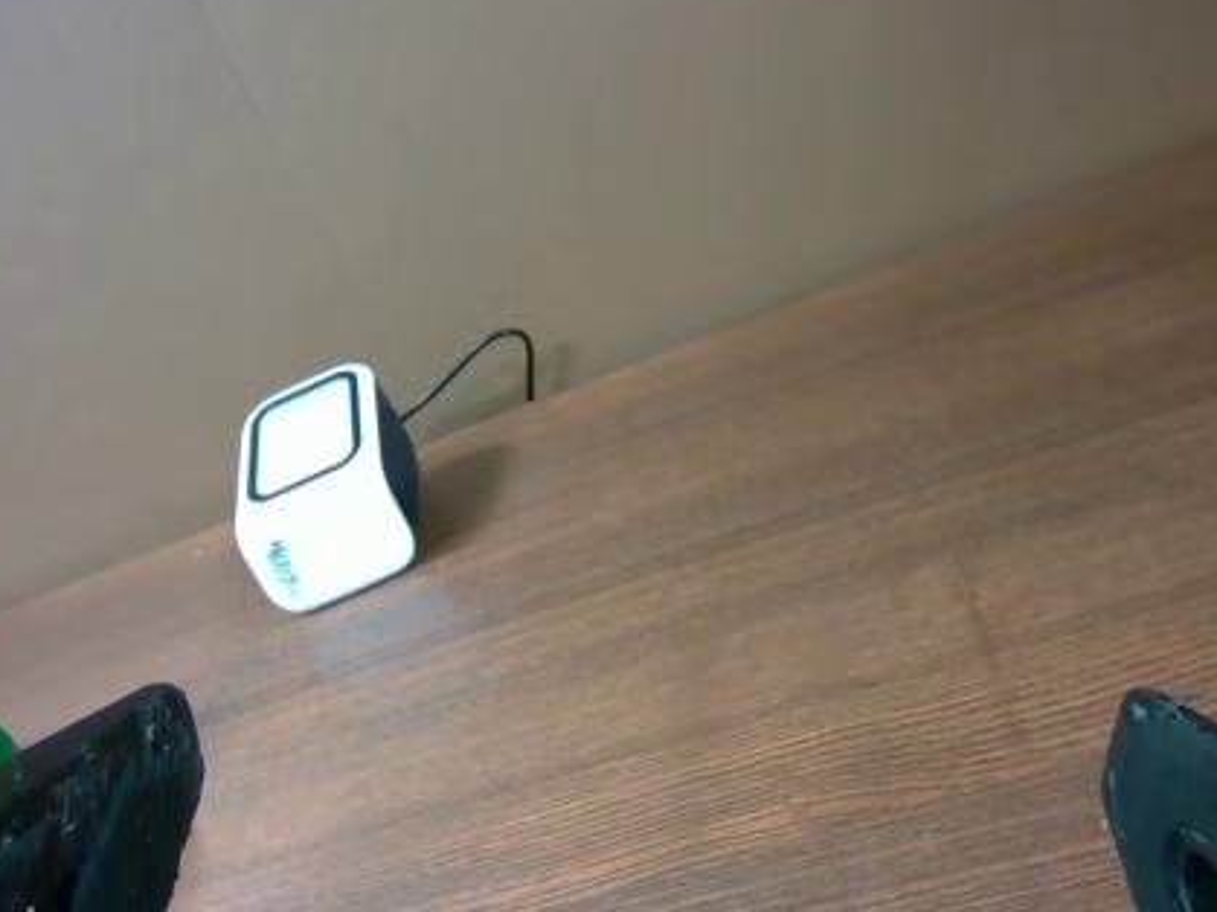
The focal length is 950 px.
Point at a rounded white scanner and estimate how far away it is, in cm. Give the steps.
Position in the image: (329, 457)
Edges: (236, 533), (410, 446)
Apparent size = √((410 - 236)² + (533 - 446)²) = 195 px
Real size ≈ 10.3 cm
Depth = focal length × real size / apparent size = 950 × 10.3 / 195 = 50.2 cm
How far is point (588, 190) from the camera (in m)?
0.60
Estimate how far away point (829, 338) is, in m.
0.56
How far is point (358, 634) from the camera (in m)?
0.49
